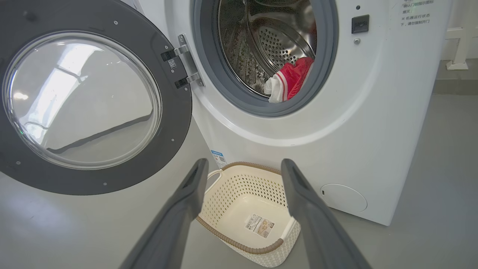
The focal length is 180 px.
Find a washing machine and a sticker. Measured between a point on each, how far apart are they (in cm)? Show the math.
Washing machine: pixel (219, 48), depth ≈ 46.8 cm
Sticker: pixel (259, 225), depth ≈ 51.6 cm
Difference across the image ≈ 49.4 cm
Depth difference = 51.6 - 46.8 = 4.8 cm
Distance = √(difference across the image² + depth difference²) = √(49.4² + 4.8²) = 49.6 cm
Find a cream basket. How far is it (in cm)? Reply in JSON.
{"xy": [244, 197], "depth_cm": 61.4}
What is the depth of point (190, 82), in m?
0.48
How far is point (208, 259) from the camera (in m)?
0.48
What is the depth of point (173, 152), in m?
0.50
